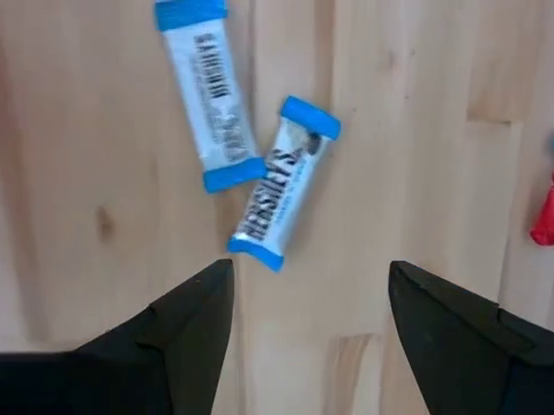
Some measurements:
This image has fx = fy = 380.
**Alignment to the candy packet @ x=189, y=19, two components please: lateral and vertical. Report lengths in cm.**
Left 5.4 cm; up 8.1 cm.

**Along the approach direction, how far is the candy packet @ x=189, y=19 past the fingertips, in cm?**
About 10.4 cm.

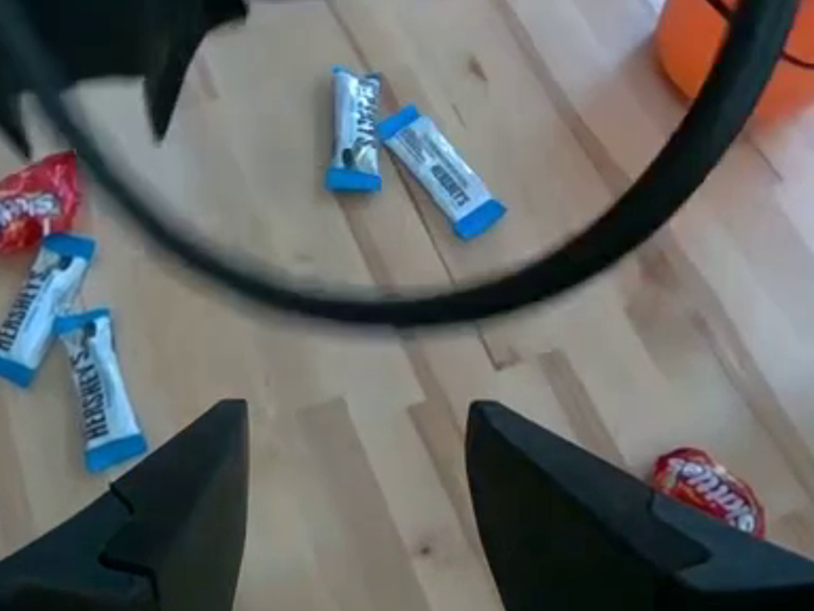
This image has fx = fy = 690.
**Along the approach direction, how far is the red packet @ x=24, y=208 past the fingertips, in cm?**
About 31.2 cm.

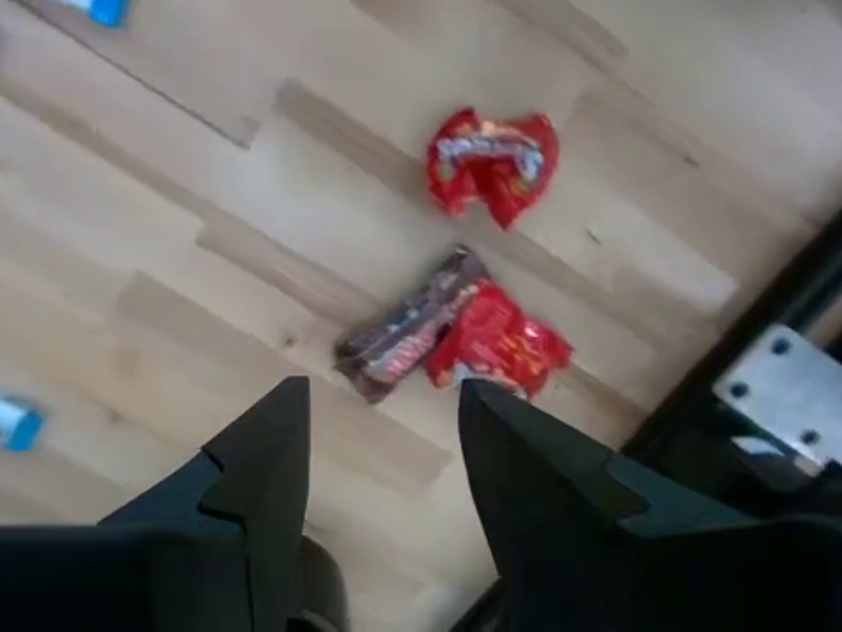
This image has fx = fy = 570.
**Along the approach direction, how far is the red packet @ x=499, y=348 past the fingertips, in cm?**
About 18.0 cm.

